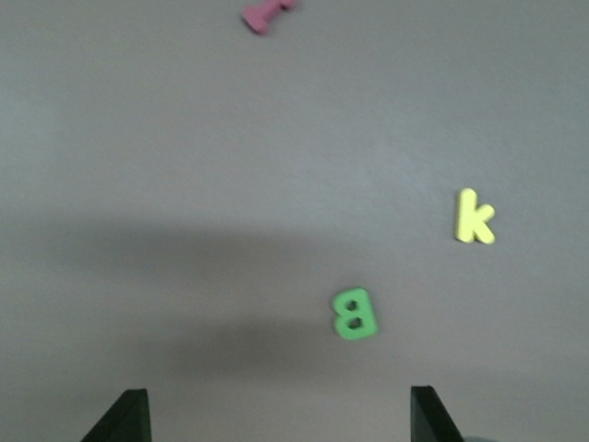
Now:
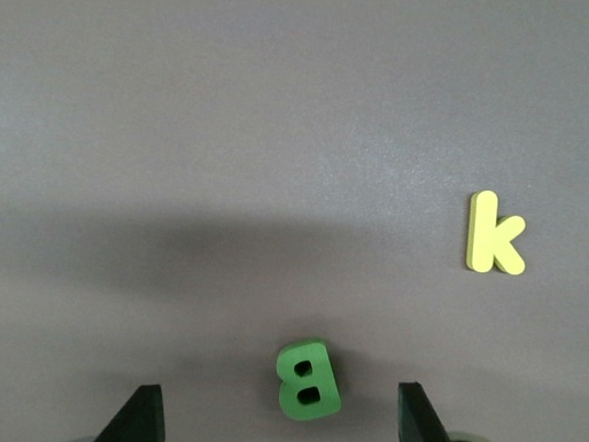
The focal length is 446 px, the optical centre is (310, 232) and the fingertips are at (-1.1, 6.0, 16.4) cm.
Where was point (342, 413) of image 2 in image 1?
[376, 336]
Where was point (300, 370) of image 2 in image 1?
[349, 306]
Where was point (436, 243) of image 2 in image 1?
[436, 223]
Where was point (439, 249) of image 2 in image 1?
[437, 227]
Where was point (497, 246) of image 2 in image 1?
[476, 225]
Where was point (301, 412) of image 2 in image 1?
[350, 334]
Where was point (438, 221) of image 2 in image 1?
[436, 208]
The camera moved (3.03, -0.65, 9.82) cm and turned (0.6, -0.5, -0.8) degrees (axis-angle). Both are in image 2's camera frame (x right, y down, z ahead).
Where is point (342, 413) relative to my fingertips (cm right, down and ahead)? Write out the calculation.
Same point in image 1: (376, 336)
Lens distortion: small
Without the rotation = (376, 336) rotated by (-0.6, 0.5, 0.8) degrees = (379, 342)
Shift in y = 342 - 413 = -71 px
Pixels from centre = 342 - 232 = 110 px
Depth = (focal length · move down - pixels from centre · move ahead) / shift = (446 · (-0.65) - 110 · 9.82) / (-71) = (-289.9 - 1080.2) / (-71) = -1370.1 / (-71) = 19.3 cm
Right of the camera = (x - centre x) · depth / focal length = (342 - 310) · 19.3 / 446 = 1.4 cm
Down from the camera = (y - centre y) · depth / focal length = (413 - 232) · 19.3 / 446 = 7.8 cm
Offset = (right, down, depth) - fingertips = (1.4, 7.8, 19.3) - (-1.1, 6.0, 16.4) = (2.5, 1.8, 2.9) cm
Between the fingers? no
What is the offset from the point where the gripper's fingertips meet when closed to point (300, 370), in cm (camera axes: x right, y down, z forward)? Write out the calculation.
Same point in image 1: (349, 306)
Lens distortion: small
Without the rotation = (349, 306) rotated by (-0.6, 0.5, 0.8) degrees = (352, 311)
Shift in y = 311 - 370 = -59 px
Pixels from centre = 311 - 232 = 79 px
Depth = (focal length · move down - pixels from centre · move ahead) / shift = (446 · (-0.65) - 79 · 9.82) / (-59) = (-289.9 - 775.78) / (-59) = -1065.68 / (-59) = 18.1 cm
Right of the camera = (x - centre x) · depth / focal length = (300 - 310) · 18.1 / 446 = -0.4 cm
Down from the camera = (y - centre y) · depth / focal length = (370 - 232) · 18.1 / 446 = 5.6 cm
Offset = (right, down, depth) - fingertips = (-0.4, 5.6, 18.1) - (-1.1, 6.0, 16.4) = (0.7, -0.4, 1.7) cm
Between the fingers? no
